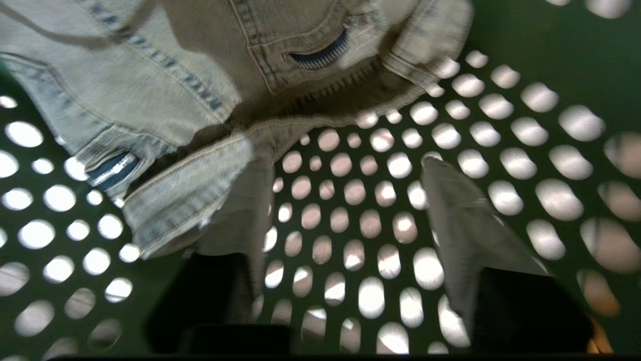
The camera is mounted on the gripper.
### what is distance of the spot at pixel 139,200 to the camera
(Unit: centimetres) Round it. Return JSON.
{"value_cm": 24}

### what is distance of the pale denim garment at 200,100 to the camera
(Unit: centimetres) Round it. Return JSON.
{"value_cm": 23}

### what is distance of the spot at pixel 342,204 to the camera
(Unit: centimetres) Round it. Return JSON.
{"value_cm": 21}

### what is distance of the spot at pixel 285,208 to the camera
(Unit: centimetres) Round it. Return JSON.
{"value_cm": 23}

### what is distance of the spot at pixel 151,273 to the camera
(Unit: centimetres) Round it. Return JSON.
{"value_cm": 23}

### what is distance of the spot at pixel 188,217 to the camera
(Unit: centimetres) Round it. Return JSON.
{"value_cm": 24}

